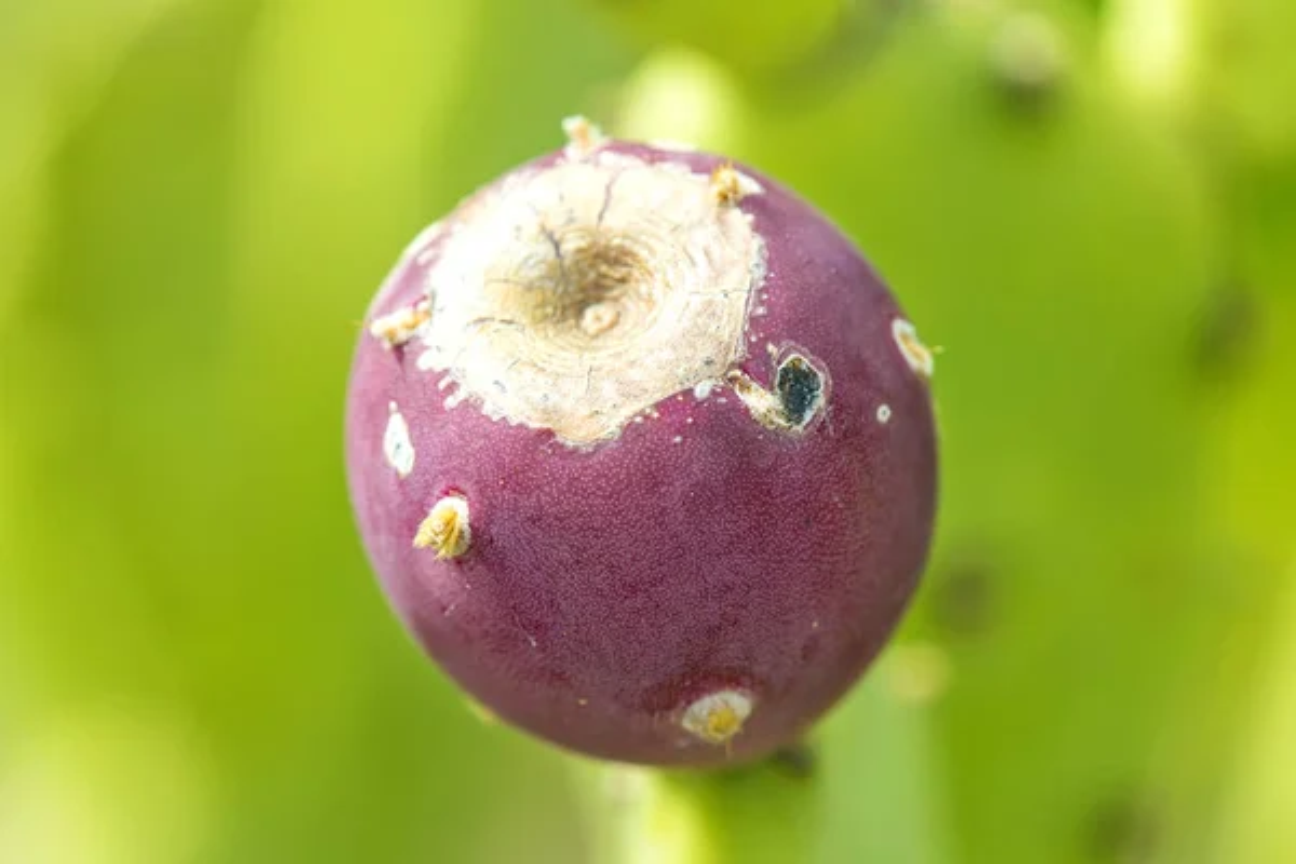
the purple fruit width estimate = 1.6 inches
